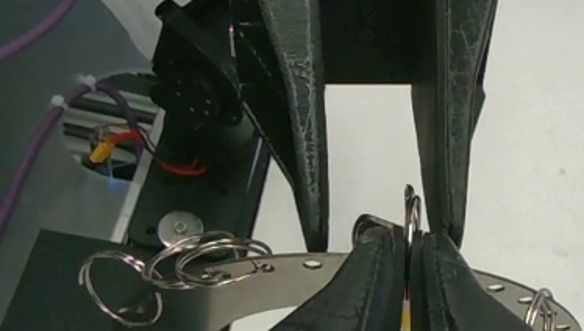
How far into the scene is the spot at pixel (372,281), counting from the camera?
11.5 cm.
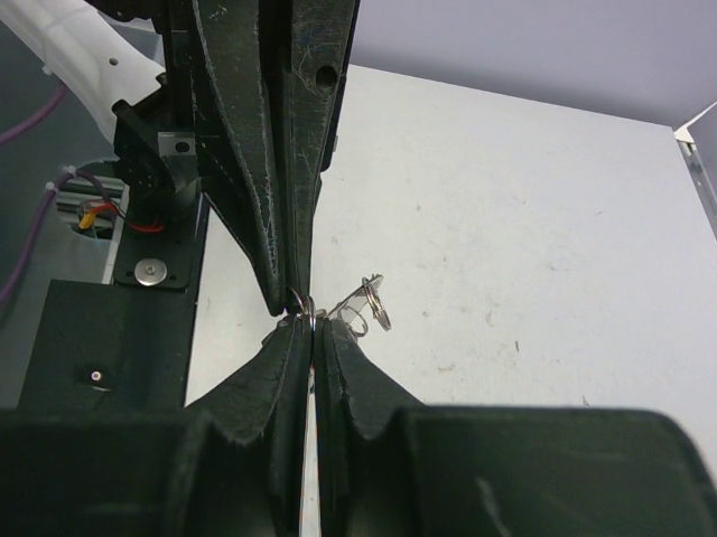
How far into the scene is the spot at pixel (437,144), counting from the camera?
65.4 cm.
